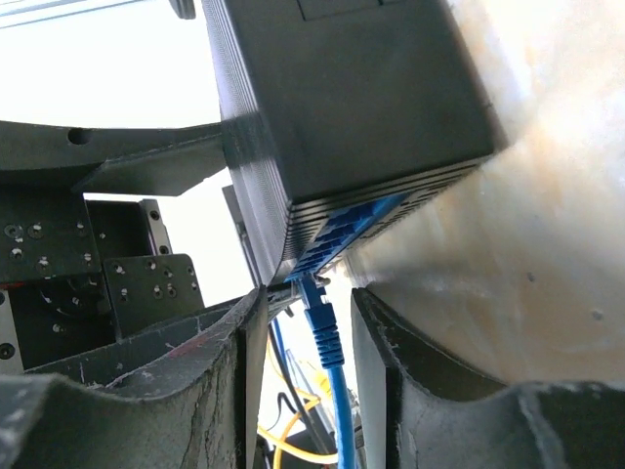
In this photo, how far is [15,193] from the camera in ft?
0.552

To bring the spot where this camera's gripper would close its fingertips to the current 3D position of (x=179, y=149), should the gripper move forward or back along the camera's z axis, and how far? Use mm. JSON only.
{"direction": "forward", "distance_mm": 31}

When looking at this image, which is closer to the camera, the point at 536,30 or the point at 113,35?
the point at 536,30

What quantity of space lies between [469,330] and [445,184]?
0.032m

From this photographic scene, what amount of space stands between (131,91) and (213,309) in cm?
74.7

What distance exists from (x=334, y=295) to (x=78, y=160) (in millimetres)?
122

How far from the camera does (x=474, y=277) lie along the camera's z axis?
0.074 m

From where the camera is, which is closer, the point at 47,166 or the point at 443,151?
the point at 443,151

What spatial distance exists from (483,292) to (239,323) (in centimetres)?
5.9

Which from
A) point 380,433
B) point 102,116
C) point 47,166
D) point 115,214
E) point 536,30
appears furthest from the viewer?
point 102,116

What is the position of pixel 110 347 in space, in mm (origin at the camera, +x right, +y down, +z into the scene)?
(-74, 42, 156)

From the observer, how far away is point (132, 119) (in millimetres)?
789

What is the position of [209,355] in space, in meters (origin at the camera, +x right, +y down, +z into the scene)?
(-0.021, 0.025, 0.086)

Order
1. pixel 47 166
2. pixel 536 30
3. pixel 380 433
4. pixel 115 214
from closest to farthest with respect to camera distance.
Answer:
pixel 536 30
pixel 380 433
pixel 47 166
pixel 115 214

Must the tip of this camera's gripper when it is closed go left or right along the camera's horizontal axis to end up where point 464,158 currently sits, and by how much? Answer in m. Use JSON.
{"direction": "right", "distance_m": 0.021}

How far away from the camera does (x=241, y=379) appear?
3.54 inches

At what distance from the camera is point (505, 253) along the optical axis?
6.3 cm

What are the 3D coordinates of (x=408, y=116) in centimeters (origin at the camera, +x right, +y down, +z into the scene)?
(1.3, -1.6, 5.6)

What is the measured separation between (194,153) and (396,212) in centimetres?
12.9

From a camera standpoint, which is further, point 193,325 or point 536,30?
point 193,325

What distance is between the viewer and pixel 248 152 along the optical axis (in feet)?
0.285

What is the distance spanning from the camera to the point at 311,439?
0.515 metres

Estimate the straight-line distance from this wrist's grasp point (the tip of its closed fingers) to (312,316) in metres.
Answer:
0.007

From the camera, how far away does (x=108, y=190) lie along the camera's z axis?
195 mm

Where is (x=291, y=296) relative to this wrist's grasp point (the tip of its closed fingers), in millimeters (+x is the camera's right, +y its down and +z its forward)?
(-8, 4, 24)

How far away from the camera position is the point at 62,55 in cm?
76.4

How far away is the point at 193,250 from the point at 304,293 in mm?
690
